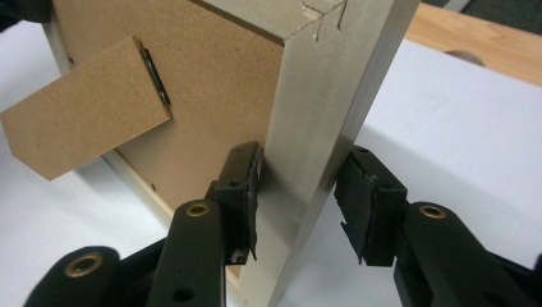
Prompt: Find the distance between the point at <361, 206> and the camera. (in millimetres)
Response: Maybe 83 mm.

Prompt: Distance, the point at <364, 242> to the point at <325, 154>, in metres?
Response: Just about 0.028 m.

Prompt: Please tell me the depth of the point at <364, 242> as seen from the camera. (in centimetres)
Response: Roughly 8.1 cm.

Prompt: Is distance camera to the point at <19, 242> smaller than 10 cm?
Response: no

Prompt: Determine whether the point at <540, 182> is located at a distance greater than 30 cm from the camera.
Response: no

